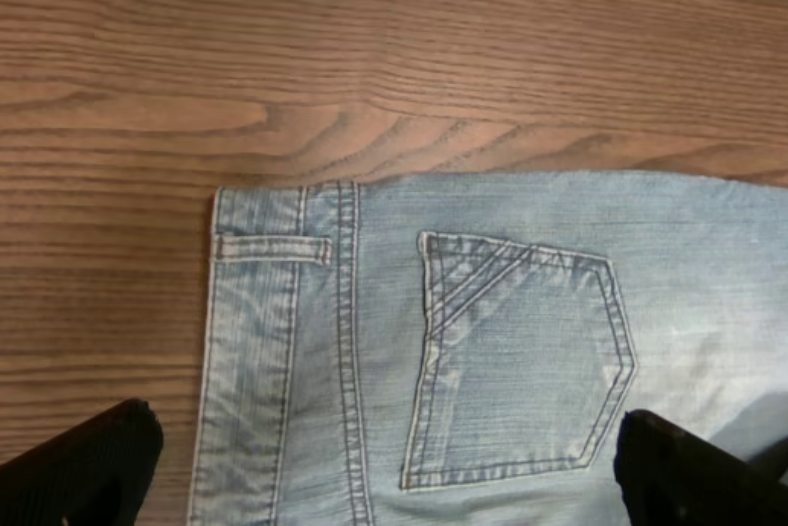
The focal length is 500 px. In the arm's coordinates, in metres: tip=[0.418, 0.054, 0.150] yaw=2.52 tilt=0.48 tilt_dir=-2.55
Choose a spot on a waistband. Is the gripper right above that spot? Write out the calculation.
Waistband: pixel (273, 357)
Where the gripper would land: (330, 316)
Gap right in the image ≈ -0.028 m
Gap up in the image ≈ -0.020 m
Image right, in the arm's axes = (cos(yaw), sin(yaw)) = (cos(2.52), sin(2.52)) = (-0.813, 0.582)
Image up, in the arm's axes = (-sin(yaw), cos(yaw)) = (-0.582, -0.813)
Move = gap right * image right + gap up * image up = -0.028 * (-0.813, 0.582) + (-0.020) * (-0.582, -0.813) = (0.034, 0.000) m
Target = tip + move = (0.418, 0.054) + (0.034, 0.000) = (0.452, 0.054) m
Distance to move = sqrt(0.034^2 + 0.000^2) = 0.034 m
Lined up (within 0.02 m)? 0.034 >= 0.02, so no
